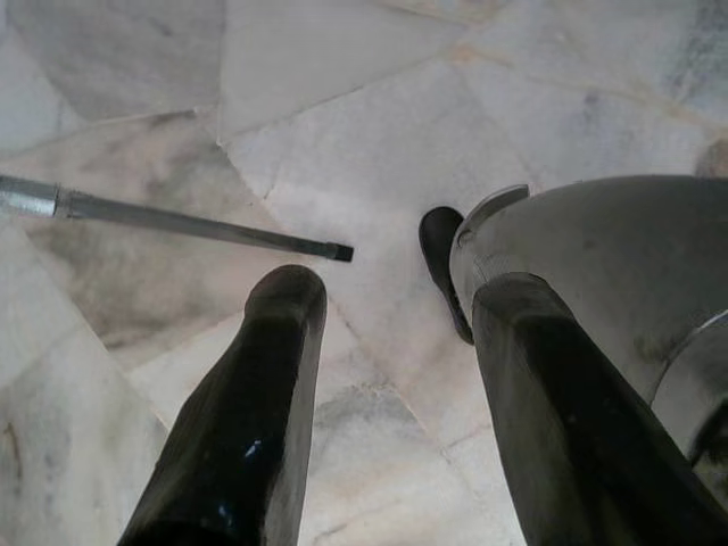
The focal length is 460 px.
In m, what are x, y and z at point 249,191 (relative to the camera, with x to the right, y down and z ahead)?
(-0.151, -0.117, 0.604)

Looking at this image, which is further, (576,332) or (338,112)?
(338,112)

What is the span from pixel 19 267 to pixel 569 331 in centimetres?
74.7

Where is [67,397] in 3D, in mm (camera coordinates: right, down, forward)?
(-413, 164, 632)

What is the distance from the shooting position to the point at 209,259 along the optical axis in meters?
0.601

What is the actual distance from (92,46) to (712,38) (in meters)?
0.802

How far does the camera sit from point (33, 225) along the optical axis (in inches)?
24.21

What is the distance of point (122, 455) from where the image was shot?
0.633m

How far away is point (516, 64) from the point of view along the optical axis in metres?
0.577

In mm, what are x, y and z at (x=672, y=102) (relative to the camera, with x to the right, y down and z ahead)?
(393, -226, 571)

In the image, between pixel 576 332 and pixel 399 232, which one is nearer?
pixel 576 332

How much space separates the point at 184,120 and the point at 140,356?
0.325 m

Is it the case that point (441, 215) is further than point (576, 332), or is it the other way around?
point (441, 215)

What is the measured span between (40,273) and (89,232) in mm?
93

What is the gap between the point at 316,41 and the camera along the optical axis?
58.8cm

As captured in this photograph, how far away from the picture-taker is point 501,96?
581mm

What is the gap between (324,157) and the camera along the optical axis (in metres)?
0.596

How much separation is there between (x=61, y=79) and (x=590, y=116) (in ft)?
2.306

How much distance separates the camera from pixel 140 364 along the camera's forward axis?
61.9cm

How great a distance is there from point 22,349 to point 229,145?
0.408 metres

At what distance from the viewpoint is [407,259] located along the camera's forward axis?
60.0cm
